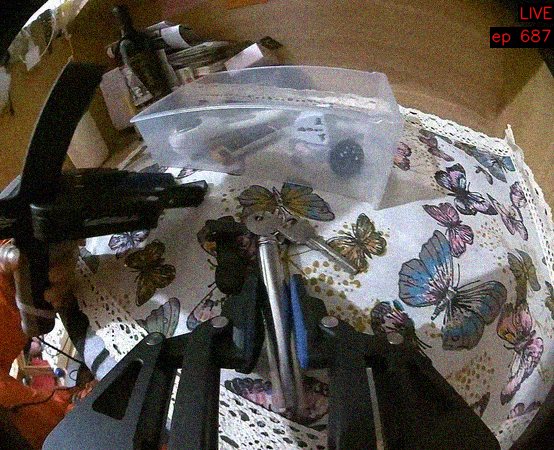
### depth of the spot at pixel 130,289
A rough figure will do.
about 13 centimetres

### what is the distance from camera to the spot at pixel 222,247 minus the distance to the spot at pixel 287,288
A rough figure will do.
about 3 centimetres

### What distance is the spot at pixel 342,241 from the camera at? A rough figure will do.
about 14 centimetres

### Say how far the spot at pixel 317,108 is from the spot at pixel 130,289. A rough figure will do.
about 18 centimetres

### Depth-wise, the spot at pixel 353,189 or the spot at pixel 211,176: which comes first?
the spot at pixel 353,189

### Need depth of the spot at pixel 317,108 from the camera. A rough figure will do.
about 11 centimetres

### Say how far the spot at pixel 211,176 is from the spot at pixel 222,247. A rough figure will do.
about 9 centimetres

